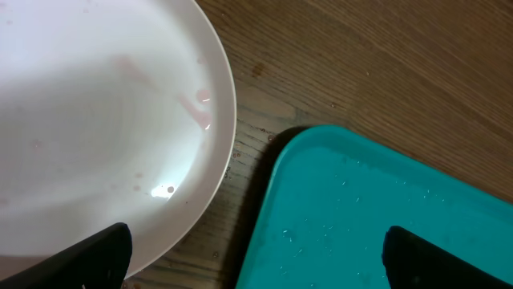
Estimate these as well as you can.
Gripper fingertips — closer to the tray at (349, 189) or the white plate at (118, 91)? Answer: the white plate
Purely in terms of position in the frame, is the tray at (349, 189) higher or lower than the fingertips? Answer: higher
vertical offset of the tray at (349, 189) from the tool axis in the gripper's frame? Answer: 5.7 cm down
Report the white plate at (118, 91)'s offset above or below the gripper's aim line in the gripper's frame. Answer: 3.2 cm up
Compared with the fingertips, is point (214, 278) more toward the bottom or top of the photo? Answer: bottom
